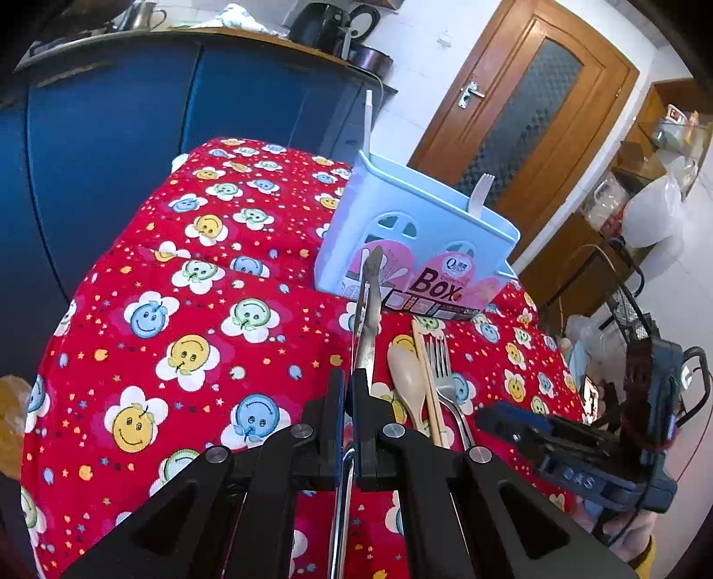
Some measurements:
The distance from the camera to point (385, 377) is 19.5 cm.
The distance from the camera to point (178, 368) is 13.9 cm.
The distance from the camera to point (145, 271) is 16.8 cm.
The distance from the camera to point (243, 257) is 23.1 cm.
